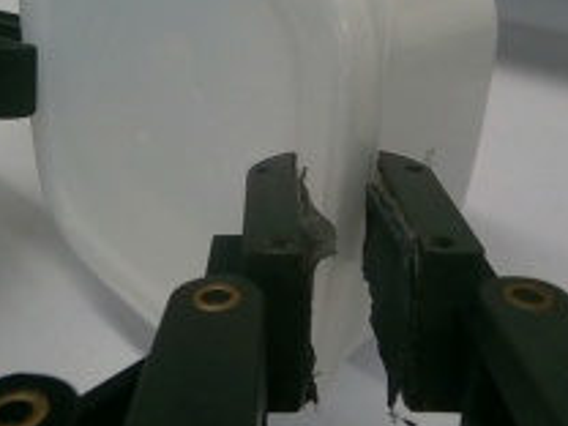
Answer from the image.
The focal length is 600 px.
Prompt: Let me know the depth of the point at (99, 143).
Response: 18.0 centimeters

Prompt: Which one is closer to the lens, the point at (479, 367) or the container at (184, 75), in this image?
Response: The point at (479, 367)

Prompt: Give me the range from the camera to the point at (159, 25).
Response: 14.6 centimeters

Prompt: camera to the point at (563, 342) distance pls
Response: 6.3 centimeters

